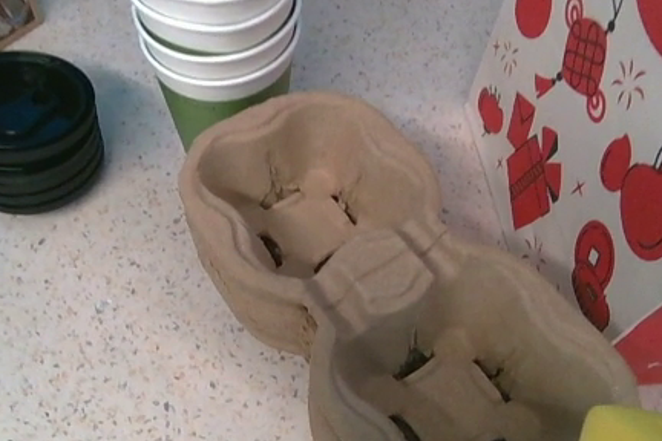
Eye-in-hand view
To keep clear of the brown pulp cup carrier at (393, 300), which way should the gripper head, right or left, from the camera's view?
left
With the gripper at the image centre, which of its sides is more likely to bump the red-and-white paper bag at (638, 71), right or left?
right
